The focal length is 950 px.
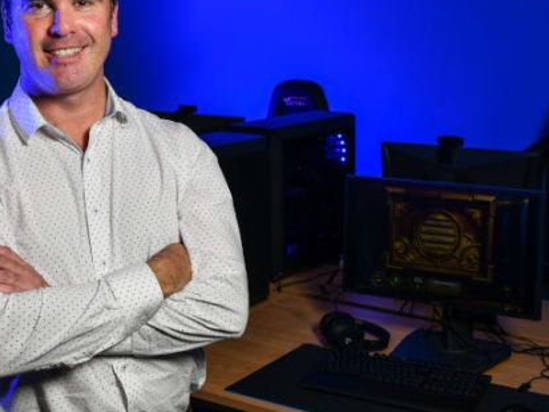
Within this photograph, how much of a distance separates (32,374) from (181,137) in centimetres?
53

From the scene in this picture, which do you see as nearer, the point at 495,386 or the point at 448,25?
the point at 495,386

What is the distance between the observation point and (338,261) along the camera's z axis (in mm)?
3380

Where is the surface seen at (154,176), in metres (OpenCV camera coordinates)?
(-0.23, -0.06, 1.78)

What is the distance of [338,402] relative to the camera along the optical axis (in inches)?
88.0

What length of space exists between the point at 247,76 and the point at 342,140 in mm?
3173

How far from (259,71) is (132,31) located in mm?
1187

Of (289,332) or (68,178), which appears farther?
(289,332)

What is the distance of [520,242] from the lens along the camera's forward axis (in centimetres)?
241

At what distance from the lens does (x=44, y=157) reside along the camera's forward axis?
1700 mm

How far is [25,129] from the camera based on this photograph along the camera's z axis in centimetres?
169

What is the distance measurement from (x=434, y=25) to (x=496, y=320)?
125 inches

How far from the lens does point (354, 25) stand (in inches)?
231

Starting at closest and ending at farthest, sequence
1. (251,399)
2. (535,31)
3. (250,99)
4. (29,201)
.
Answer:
(29,201) < (251,399) < (535,31) < (250,99)

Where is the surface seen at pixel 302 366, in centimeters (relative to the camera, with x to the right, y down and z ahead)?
(7, 41, 246)

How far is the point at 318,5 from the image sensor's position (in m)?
6.00

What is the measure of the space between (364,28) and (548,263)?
284 cm

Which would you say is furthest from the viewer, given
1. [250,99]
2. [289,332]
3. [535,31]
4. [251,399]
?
[250,99]

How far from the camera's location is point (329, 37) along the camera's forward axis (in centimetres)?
598

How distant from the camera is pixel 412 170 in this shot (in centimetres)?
289

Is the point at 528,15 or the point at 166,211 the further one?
the point at 528,15

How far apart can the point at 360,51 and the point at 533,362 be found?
362 cm

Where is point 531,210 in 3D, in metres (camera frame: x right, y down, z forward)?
(0.64, 0.01, 2.39)
